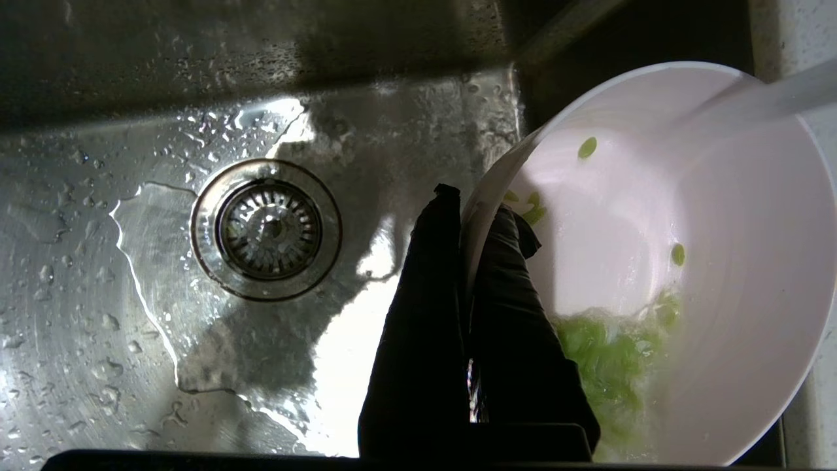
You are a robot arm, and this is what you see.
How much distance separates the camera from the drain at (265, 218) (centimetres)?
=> The drain at (265, 218) appears at a camera distance of 35.3 cm.
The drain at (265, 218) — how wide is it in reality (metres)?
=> The breadth of the drain at (265, 218) is about 0.119 m.
